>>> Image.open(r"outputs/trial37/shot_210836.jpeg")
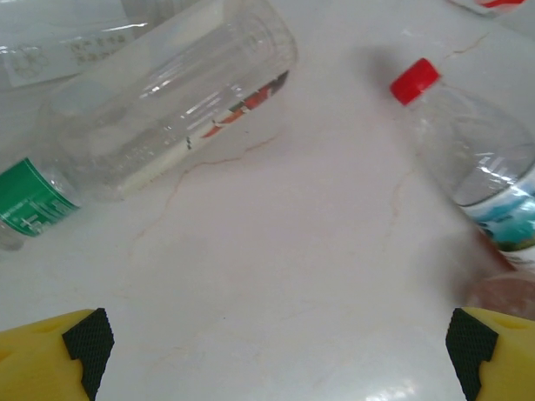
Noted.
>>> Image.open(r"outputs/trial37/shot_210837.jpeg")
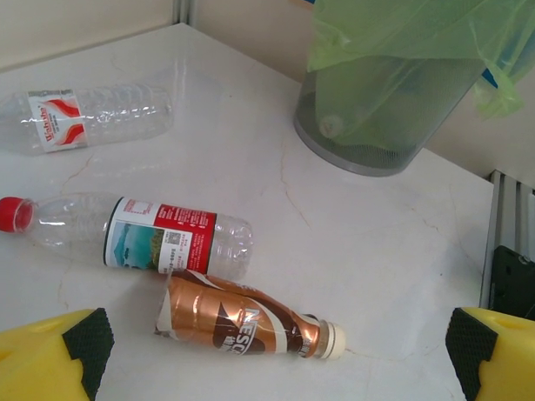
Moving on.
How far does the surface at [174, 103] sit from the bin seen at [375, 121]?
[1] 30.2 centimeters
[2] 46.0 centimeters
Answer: [1] 30.2 centimeters
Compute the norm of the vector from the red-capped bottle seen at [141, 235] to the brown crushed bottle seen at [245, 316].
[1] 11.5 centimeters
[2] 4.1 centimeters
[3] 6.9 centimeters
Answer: [1] 11.5 centimeters
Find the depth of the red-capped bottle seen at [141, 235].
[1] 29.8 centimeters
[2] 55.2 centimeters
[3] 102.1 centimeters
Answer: [1] 29.8 centimeters
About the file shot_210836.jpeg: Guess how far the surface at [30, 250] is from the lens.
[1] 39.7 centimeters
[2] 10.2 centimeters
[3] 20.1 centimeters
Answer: [3] 20.1 centimeters
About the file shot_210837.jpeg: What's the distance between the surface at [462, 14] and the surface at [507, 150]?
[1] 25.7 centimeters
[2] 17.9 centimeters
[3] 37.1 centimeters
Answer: [3] 37.1 centimeters
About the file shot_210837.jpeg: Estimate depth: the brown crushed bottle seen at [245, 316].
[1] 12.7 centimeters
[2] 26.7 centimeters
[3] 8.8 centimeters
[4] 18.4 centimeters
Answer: [2] 26.7 centimeters
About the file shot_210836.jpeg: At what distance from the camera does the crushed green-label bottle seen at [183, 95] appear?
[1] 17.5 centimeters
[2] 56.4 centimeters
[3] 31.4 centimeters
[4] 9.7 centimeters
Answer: [1] 17.5 centimeters
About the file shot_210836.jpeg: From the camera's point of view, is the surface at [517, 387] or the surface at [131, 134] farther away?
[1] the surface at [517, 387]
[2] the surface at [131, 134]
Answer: [2] the surface at [131, 134]
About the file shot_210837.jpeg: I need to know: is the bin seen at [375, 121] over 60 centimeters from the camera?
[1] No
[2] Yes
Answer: [1] No
